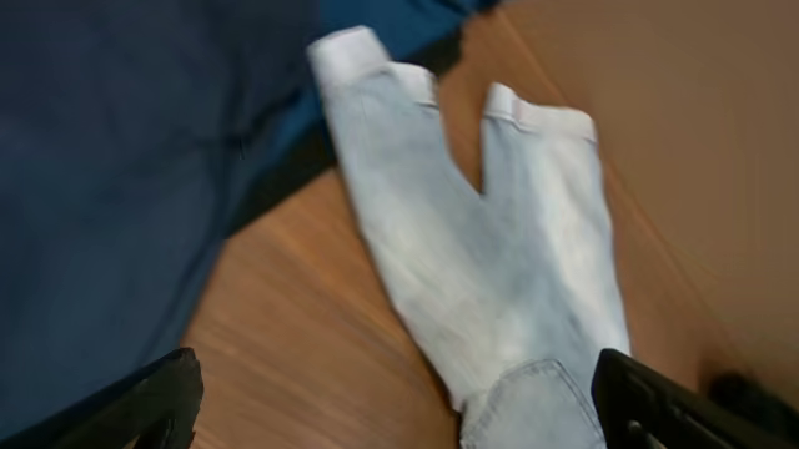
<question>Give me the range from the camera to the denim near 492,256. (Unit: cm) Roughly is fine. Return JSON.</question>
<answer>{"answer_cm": 37}</answer>
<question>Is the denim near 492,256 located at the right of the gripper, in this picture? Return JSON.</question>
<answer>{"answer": true}</answer>
